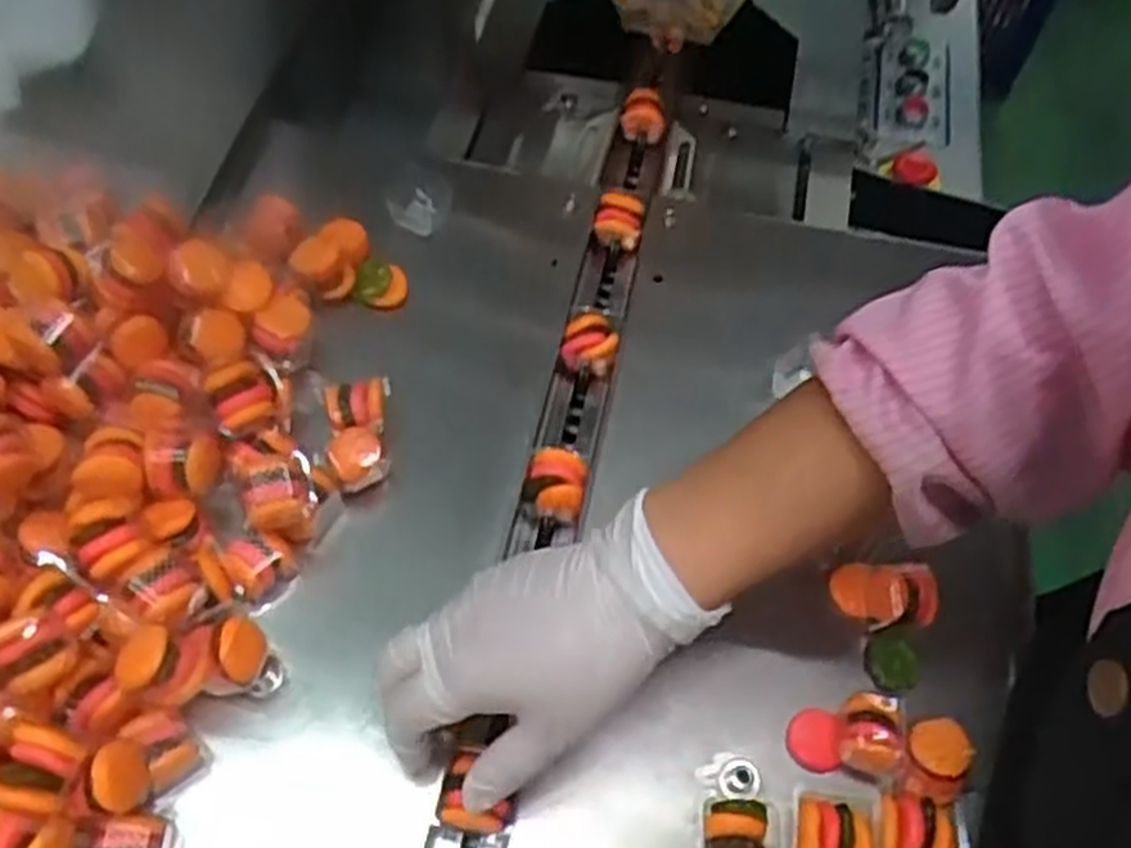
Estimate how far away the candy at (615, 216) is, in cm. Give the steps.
Edge pixels: (624, 189), (624, 251)
True size ~ 4.1 cm
Size in pixels = 251 - 189 = 62 px
Focal length ~ 1020 px
Distance from the camera = focal length * true size / size in pixels = 1020 * 4.1 / 62 = 67.5 cm
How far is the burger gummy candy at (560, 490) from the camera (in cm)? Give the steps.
Edge pixels: (558, 446), (559, 522)
True size ~ 4.2 cm
Size in pixels = sqrt((559 - 558)**2 + (522 - 446)**2) = 76 px
Distance from the camera = focal length * true size / size in pixels = 1020 * 4.2 / 76 = 56.4 cm
